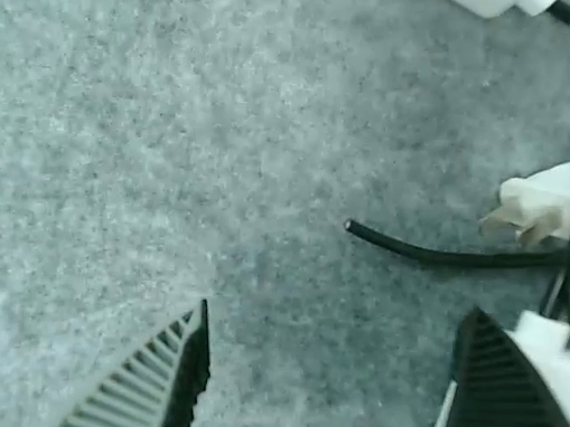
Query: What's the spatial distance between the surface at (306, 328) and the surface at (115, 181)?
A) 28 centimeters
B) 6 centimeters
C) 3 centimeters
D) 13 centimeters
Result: B
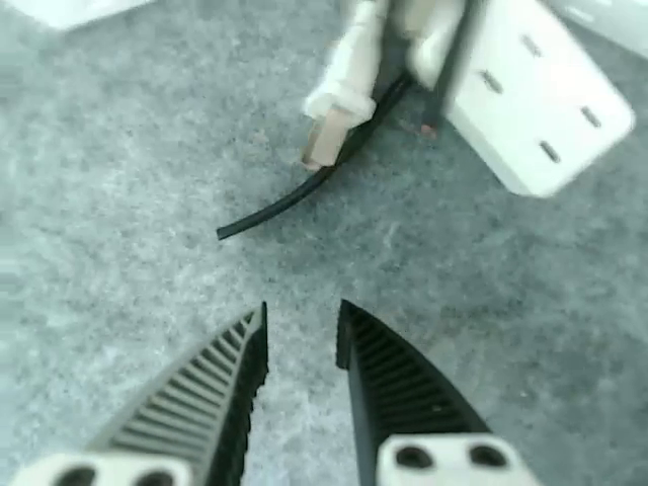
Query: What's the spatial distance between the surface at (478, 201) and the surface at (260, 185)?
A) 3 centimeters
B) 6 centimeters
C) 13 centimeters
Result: B
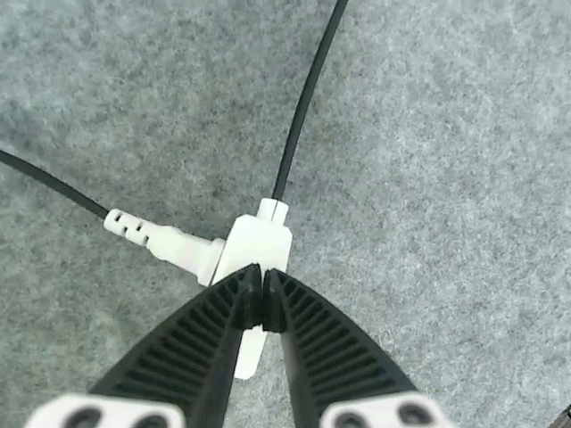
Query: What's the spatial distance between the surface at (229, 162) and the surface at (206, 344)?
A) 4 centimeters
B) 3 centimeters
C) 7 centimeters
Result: C
